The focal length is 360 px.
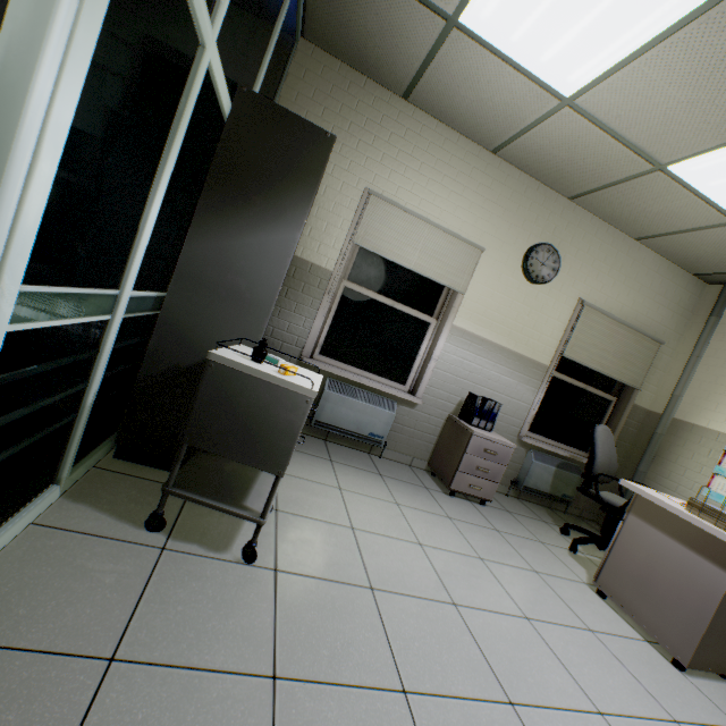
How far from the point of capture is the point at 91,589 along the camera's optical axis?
1.27 m

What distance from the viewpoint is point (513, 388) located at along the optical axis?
163 inches

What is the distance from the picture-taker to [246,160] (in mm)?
1929

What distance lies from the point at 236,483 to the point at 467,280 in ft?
9.67

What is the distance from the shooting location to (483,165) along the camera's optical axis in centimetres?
362

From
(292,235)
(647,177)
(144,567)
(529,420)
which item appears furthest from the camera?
(529,420)

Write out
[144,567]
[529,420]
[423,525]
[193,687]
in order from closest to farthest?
[193,687], [144,567], [423,525], [529,420]

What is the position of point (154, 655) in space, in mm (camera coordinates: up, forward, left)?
(-918, 1141, 654)

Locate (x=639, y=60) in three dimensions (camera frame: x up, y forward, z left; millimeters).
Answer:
(1807, 2170, -1651)

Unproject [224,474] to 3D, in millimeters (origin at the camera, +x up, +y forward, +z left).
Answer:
(-579, 1882, 720)

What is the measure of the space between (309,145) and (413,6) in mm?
1388

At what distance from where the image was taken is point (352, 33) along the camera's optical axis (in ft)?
9.23

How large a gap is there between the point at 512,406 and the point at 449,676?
10.2 feet

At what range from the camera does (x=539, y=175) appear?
365cm

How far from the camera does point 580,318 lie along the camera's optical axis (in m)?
4.11

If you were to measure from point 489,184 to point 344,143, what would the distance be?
1508 mm

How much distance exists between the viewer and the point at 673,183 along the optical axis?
9.96 ft

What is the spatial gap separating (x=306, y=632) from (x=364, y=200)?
3.27 metres

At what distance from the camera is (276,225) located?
2.01m

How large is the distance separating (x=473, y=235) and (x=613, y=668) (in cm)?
345

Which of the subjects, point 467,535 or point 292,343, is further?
point 292,343

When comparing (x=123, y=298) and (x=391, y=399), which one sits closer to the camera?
(x=123, y=298)

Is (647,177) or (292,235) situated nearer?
(292,235)
